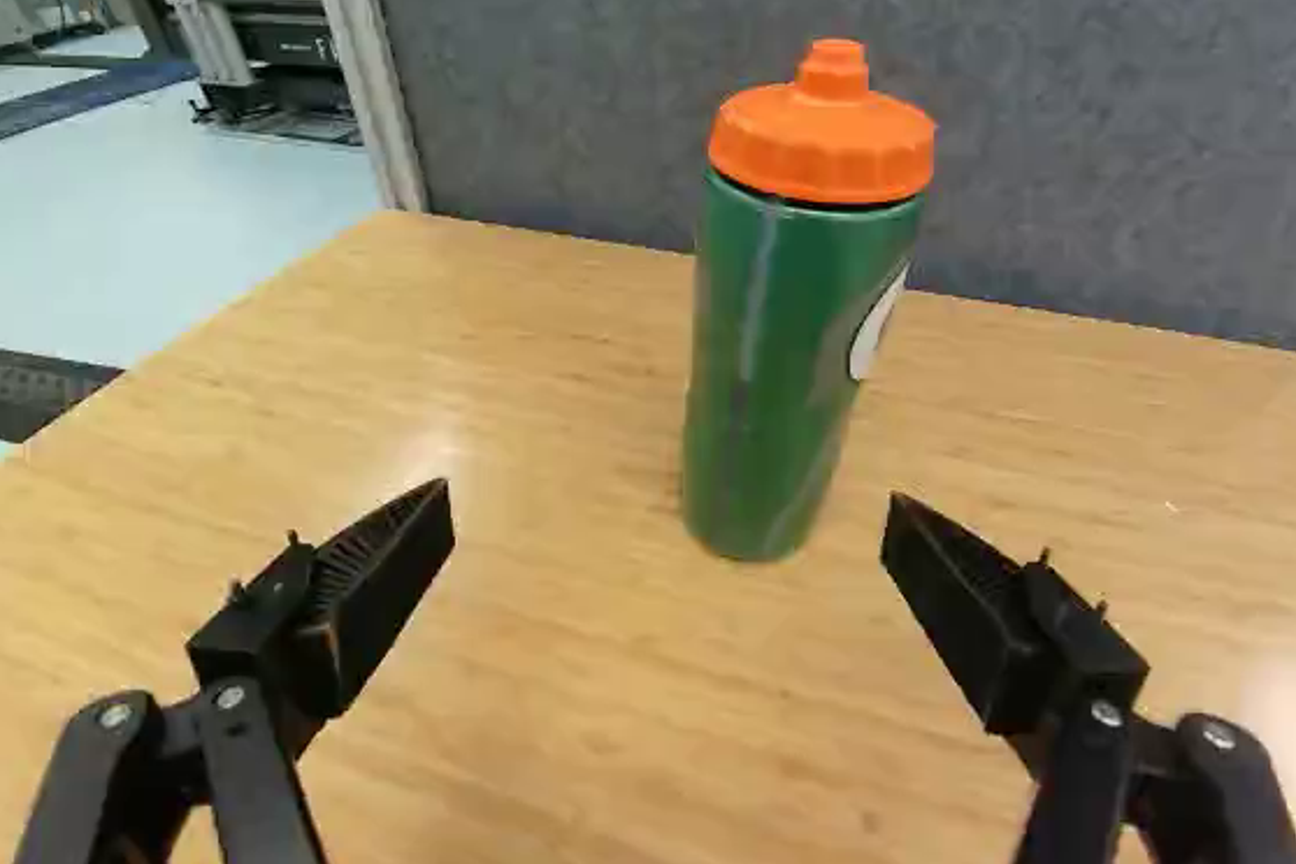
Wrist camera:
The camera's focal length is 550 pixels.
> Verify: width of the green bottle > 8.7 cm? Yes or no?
no
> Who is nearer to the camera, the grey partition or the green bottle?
green bottle
